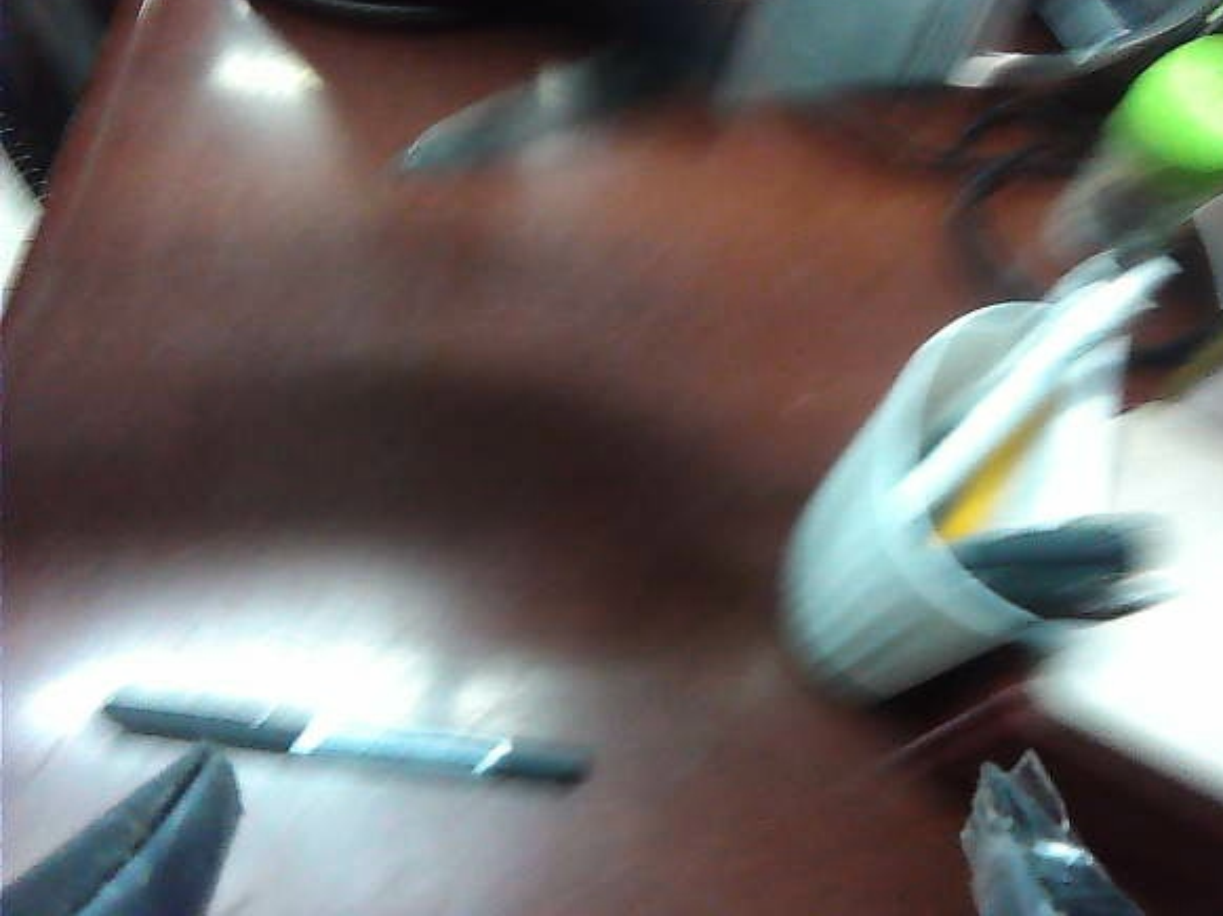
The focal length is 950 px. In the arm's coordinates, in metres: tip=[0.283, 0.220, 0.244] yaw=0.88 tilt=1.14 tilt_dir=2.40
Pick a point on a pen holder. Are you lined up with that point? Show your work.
Pen holder: pixel (885, 580)
Where the gripper would land if it went straight down: below the picture
Gap right in the picture ≈ 0.073 m
Gap up in the picture ≈ 0.081 m
Picture right, in the arm's axes = (cos(yaw), sin(yaw)) = (cos(0.88), sin(0.88)) = (0.637, 0.771)
Picture up, in the arm's axes = (-sin(yaw), cos(yaw)) = (-0.771, 0.637)
Move = gap right × picture right + gap up × picture up = 0.073 × (0.637, 0.771) + 0.081 × (-0.771, 0.637) = (-0.016, 0.108) m
Target = tip + move = (0.283, 0.220) + (-0.016, 0.108) = (0.267, 0.328) m
Distance to move = √((-0.016)² + 0.108²) = 0.109 m
Lined up (within 0.02 m)? 0.109 ≥ 0.02, so no
